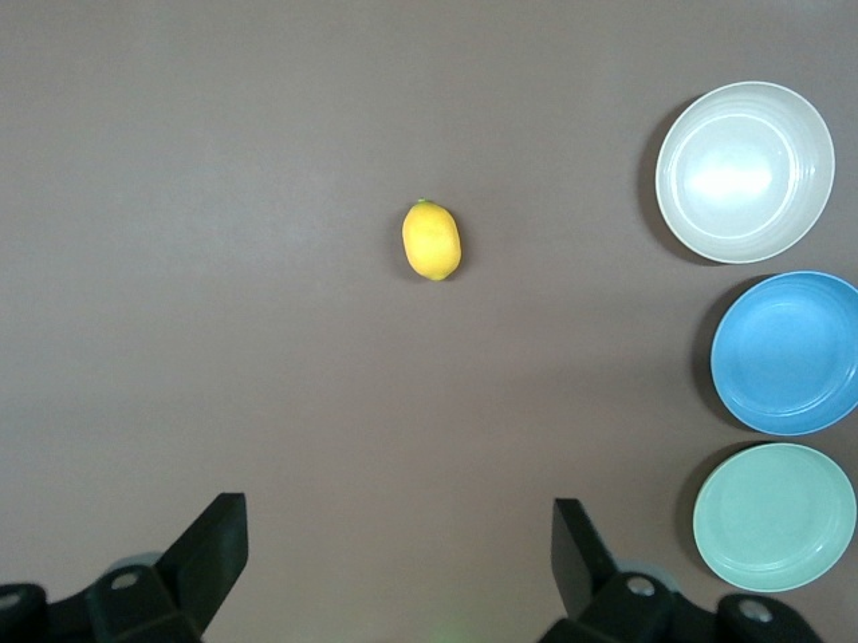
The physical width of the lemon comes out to 2.4 inches.
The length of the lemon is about 3.5 inches.
